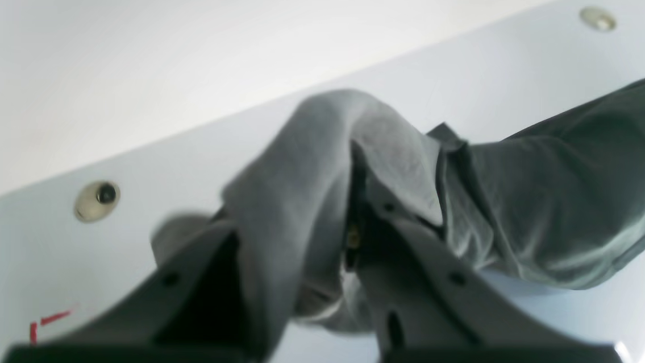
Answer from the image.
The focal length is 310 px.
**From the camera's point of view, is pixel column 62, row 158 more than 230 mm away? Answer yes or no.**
Yes

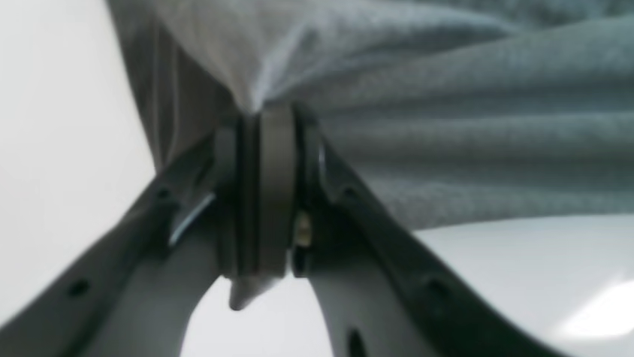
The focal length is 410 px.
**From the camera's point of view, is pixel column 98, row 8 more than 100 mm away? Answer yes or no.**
Yes

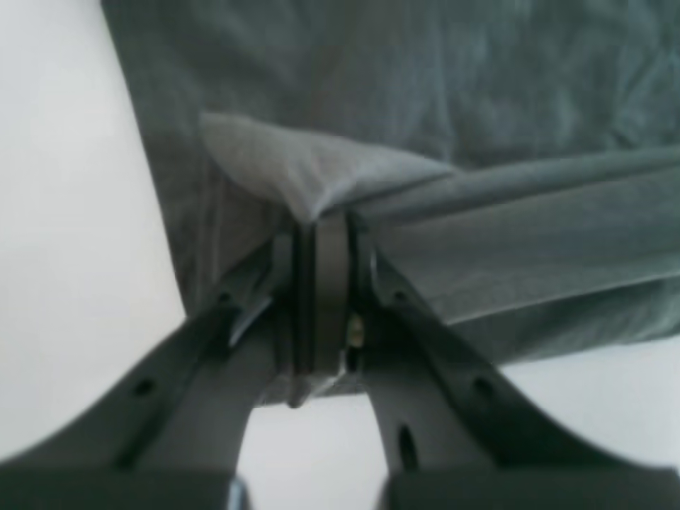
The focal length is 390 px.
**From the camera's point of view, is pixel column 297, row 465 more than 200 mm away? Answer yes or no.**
No

